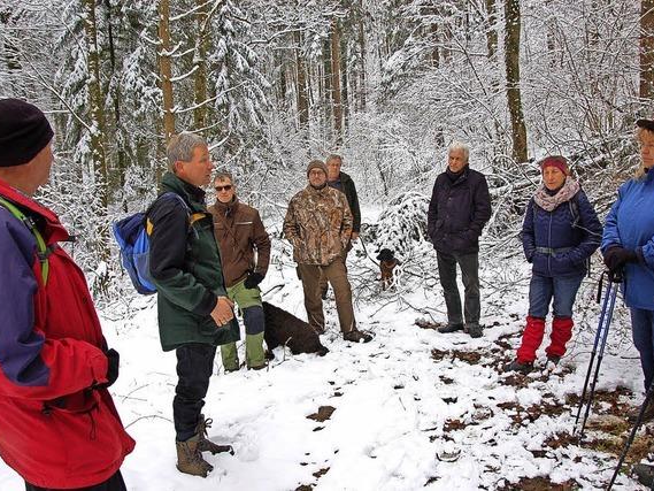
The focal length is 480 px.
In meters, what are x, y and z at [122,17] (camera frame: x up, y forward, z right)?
(7.01, 14.94, -6.29)

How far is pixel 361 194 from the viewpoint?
754 inches

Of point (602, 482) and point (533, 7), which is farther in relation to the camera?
point (533, 7)

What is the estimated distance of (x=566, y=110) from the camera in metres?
8.18

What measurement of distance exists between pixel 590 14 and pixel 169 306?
705 cm

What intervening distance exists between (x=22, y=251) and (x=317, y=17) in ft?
59.3

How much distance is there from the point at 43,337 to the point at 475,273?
15.8 ft

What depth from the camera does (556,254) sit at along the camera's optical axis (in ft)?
14.2

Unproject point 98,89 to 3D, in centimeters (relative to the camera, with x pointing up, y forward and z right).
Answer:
(397, 1233, -580)

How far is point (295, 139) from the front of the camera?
1898 cm

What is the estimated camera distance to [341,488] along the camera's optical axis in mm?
3077

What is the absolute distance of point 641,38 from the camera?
6.20m

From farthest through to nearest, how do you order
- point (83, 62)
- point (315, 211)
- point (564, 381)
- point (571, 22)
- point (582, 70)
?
point (83, 62) → point (571, 22) → point (582, 70) → point (315, 211) → point (564, 381)

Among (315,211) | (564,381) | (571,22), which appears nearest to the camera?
(564,381)

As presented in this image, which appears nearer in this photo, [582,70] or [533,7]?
[582,70]

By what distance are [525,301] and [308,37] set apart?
22.4m

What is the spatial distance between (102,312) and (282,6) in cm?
1459

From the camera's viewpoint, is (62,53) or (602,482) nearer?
(602,482)

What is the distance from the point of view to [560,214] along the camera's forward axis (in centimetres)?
429

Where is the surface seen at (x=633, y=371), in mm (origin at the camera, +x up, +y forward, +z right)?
(-1137, 4233, 2759)

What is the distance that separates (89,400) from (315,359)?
11.6 feet

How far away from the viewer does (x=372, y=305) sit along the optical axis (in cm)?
742

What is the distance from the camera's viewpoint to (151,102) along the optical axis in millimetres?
14859
